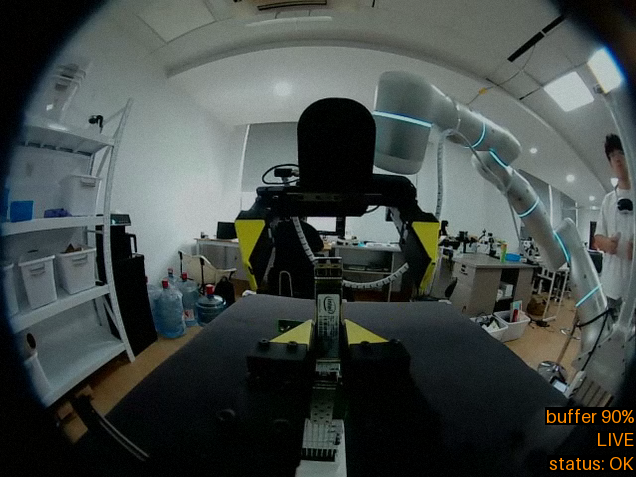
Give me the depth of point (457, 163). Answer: About 9 feet from the camera.
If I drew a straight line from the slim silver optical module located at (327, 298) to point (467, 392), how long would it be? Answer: Approximately 1 foot.
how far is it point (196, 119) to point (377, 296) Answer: About 11 feet, straight-line.
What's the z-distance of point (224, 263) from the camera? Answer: Around 10 feet.
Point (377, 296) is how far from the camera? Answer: Around 9 feet.
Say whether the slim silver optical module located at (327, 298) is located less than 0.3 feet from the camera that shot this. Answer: no
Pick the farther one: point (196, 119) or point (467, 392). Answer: Point (196, 119) sits farther back.
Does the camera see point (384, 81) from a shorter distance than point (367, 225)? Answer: yes
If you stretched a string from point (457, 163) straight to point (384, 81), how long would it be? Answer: They're about 11 feet apart.
